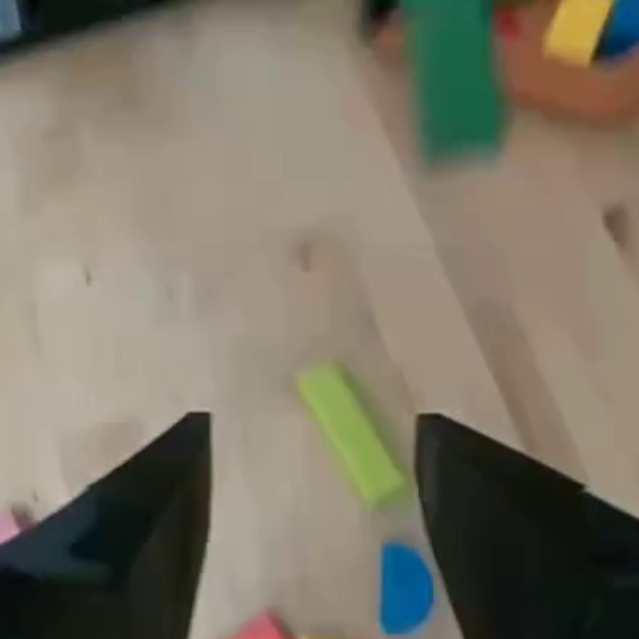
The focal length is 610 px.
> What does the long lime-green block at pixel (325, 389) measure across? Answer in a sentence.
My estimate is 0.024 meters.
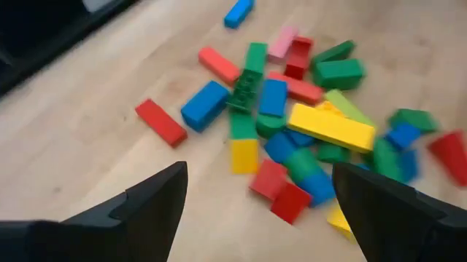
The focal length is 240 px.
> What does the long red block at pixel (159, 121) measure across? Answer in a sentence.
My estimate is 0.026 meters.
